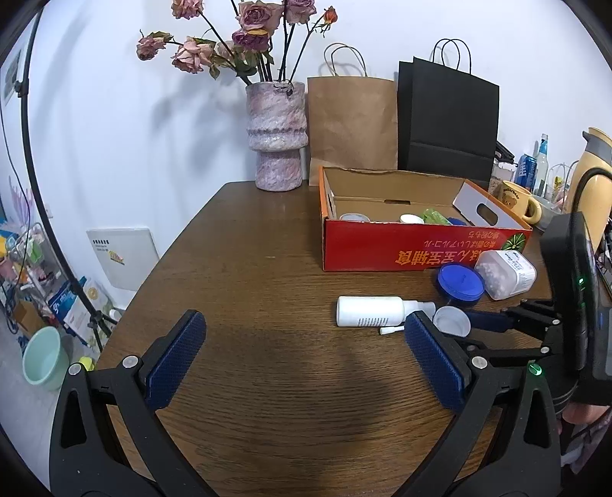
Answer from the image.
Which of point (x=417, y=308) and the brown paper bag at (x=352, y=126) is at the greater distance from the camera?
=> brown paper bag at (x=352, y=126)
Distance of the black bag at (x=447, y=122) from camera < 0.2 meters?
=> no
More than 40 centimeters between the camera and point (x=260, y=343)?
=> no
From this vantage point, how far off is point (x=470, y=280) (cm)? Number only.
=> 23.0
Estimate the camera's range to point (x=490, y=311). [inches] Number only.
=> 8.0
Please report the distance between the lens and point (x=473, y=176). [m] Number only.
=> 0.450
